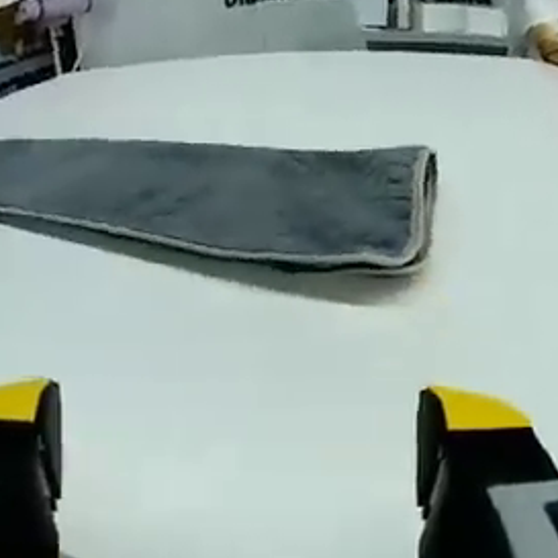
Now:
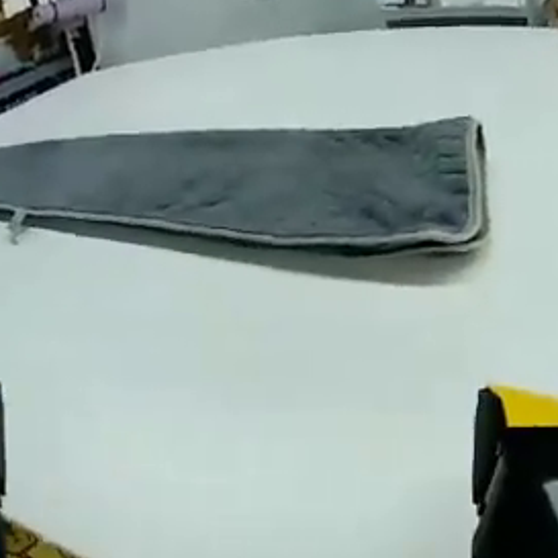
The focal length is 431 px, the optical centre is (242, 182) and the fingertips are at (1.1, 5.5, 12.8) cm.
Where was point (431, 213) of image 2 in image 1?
[374, 237]
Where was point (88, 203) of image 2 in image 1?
[53, 204]
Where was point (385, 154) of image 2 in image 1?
[338, 176]
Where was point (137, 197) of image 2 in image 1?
[99, 202]
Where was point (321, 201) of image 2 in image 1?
[270, 218]
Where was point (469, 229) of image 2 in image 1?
[406, 254]
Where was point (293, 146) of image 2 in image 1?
[252, 162]
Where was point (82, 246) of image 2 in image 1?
[45, 245]
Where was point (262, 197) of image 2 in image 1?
[215, 210]
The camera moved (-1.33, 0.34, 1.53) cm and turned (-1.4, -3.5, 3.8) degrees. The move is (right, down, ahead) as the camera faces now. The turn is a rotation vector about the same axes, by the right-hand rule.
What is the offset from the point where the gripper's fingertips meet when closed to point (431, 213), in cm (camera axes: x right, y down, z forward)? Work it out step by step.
In image 1: (374, 237)
Lens distortion: too large to triangulate
Estimated depth ~ 23.6 cm
Right of the camera ~ 11.1 cm
Down from the camera ~ 1.9 cm
From the fingertips = (right, down, depth) - fingertips = (11.1, 1.9, 23.6) - (1.1, 5.5, 12.8) = (10.0, -3.6, 10.8) cm
Would the fingertips close on that exact spot? no
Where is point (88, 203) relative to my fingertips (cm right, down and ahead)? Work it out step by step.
In image 1: (53, 204)
Lens distortion: too large to triangulate
Estimated depth ~ 35.3 cm
Right of the camera ~ -13.2 cm
Down from the camera ~ 1.8 cm
From the fingertips = (right, down, depth) - fingertips = (-13.2, 1.8, 35.3) - (1.1, 5.5, 12.8) = (-14.3, -3.7, 22.5) cm
Would the fingertips close on that exact spot? no
